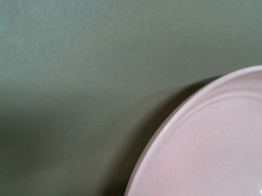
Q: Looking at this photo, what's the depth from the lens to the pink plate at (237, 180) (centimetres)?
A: Approximately 19 cm.
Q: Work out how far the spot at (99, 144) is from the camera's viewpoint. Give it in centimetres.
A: That's 15 cm.
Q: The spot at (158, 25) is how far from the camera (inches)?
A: 6 in or so.
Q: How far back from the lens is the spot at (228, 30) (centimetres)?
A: Maybe 18 cm.
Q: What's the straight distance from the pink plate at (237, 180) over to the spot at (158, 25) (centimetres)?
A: 12 cm
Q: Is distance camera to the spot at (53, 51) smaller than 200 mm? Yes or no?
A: Yes
